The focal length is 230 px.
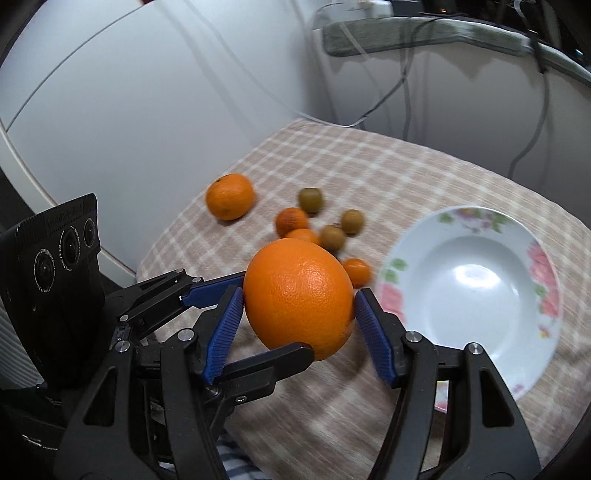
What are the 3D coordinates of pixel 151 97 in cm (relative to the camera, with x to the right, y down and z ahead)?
(-24.2, -22.7, 27.2)

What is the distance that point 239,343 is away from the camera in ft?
0.663

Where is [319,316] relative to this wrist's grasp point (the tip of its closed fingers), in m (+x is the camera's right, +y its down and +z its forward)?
(0.009, 0.003, -0.027)

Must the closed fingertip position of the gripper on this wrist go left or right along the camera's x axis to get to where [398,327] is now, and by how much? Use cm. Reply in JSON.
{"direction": "right", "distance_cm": 4.0}

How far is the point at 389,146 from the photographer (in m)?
0.309

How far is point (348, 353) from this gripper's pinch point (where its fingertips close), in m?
0.084

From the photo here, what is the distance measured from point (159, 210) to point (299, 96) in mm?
397

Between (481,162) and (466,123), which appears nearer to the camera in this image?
(466,123)

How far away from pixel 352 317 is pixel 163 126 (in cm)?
39.9

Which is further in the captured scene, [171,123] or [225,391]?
[171,123]

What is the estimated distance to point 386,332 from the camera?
79 millimetres

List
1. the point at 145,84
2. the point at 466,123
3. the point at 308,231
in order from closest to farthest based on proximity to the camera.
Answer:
the point at 308,231
the point at 145,84
the point at 466,123

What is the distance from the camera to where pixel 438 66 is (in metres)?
0.264

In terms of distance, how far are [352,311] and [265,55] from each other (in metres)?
0.493

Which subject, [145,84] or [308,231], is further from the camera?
[145,84]

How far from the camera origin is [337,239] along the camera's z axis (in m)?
0.221

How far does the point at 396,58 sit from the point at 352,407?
1.735 feet

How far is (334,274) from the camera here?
11.5 centimetres

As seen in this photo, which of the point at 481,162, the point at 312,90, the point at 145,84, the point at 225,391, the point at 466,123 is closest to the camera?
the point at 225,391

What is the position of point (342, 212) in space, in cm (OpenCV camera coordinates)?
(4.9, -2.2, 24.2)

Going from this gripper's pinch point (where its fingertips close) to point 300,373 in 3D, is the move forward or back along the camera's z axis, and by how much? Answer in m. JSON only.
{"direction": "forward", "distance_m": 0.038}

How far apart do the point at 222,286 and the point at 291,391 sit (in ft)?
0.356

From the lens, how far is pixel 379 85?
0.396 metres

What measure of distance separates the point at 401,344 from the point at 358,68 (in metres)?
0.527

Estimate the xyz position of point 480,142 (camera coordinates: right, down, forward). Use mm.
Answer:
(359, -178, 309)

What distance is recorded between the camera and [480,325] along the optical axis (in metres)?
0.132

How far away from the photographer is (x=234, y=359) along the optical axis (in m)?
0.193
